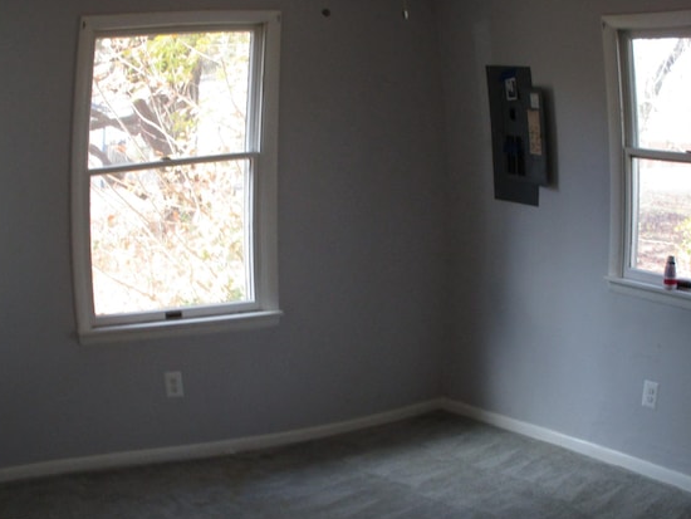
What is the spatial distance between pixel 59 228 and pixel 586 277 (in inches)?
95.6

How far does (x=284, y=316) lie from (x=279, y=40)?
1338mm

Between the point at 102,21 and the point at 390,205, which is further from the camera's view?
the point at 390,205

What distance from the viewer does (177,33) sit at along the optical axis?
4348 mm

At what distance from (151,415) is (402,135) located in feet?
6.24

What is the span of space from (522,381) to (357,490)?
3.81 feet

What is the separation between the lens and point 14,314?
4245 millimetres

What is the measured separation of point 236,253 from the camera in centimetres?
468

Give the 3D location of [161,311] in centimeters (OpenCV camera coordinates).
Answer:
(-88, 25, 456)

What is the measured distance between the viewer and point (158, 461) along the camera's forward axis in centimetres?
455

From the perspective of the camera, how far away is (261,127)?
456 cm

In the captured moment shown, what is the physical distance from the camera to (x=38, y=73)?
4.13 metres

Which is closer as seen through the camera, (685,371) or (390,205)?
(685,371)

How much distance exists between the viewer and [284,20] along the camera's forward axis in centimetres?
453

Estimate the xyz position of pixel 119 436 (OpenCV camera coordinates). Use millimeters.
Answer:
(-1062, 834, 4498)

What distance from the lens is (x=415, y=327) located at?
517 centimetres

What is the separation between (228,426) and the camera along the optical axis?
15.4 ft

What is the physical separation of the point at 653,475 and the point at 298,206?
6.77ft

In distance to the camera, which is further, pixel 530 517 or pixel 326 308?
pixel 326 308

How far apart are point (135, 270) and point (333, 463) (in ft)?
4.30

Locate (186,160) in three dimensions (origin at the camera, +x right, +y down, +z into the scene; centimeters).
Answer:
(-74, -46, 444)
